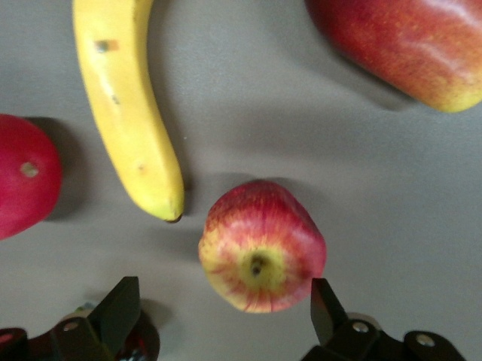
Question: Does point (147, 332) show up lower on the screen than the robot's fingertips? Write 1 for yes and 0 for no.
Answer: 1.

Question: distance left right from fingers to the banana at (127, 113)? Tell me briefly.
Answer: Taken left-right from the claw, the banana at (127, 113) is located 51 millimetres to the left.

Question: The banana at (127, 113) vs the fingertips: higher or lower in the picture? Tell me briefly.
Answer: The banana at (127, 113) is higher in the picture.

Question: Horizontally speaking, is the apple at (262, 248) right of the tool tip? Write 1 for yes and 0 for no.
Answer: 1

